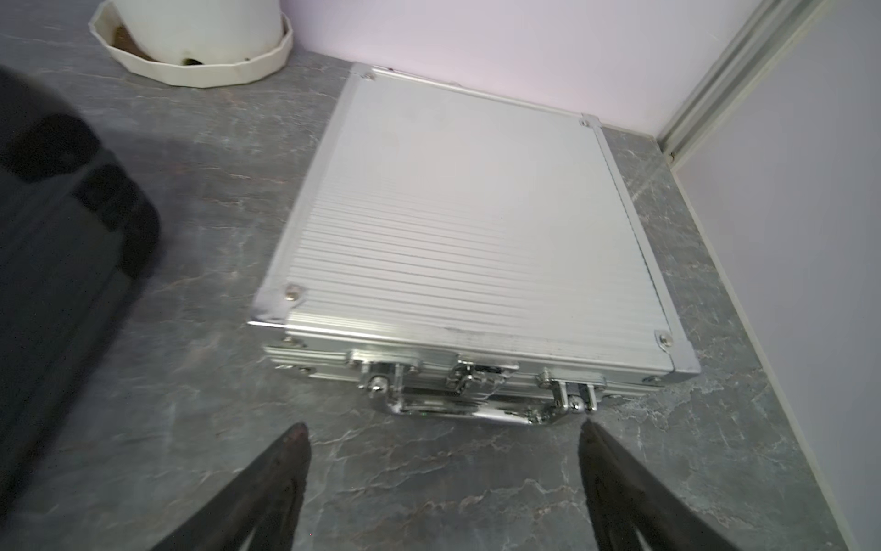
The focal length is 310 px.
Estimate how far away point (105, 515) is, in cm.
13.3
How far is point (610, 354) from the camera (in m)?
0.15
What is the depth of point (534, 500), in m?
0.16
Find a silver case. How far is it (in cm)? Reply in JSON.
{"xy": [463, 285], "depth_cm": 15.0}
